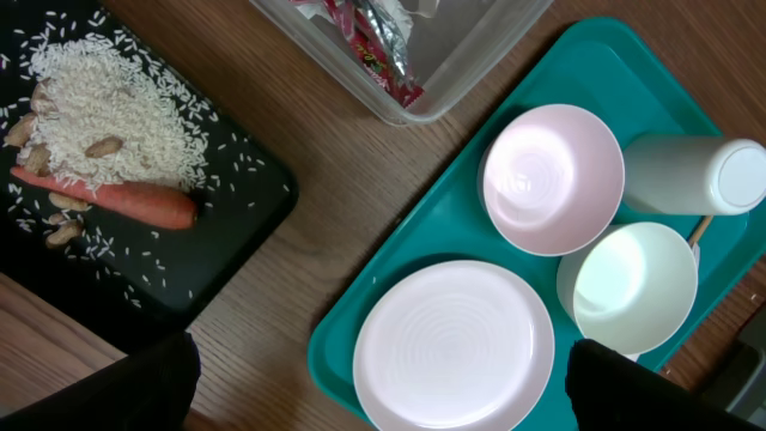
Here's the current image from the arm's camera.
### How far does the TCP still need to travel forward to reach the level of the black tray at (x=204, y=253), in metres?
Roughly 0.204 metres ahead of the tips.

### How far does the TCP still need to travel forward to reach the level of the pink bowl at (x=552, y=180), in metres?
Roughly 0.256 metres ahead of the tips.

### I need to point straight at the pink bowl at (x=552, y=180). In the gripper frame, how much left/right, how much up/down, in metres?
To line the gripper up with the pink bowl at (x=552, y=180) in its own frame, it should move 0.151 metres to the right and 0.051 metres down.

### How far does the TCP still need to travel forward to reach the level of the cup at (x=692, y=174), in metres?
Roughly 0.208 metres ahead of the tips.

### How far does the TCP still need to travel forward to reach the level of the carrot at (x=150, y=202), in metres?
Roughly 0.190 metres ahead of the tips.

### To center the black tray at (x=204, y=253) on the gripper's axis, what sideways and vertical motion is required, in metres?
It's 0.149 metres to the left and 0.096 metres down.

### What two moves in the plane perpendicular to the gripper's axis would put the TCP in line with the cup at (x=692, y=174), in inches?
To center the cup at (x=692, y=174) on the tool axis, the gripper moves 9.3 inches to the right and 1.1 inches down.

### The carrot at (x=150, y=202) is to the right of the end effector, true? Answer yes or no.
no

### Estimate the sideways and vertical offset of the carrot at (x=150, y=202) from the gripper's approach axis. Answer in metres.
The sideways and vertical offset from the gripper's axis to the carrot at (x=150, y=202) is 0.173 metres to the left and 0.044 metres down.

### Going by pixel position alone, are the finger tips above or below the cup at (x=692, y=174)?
The finger tips appear below the cup at (x=692, y=174) in the frame.

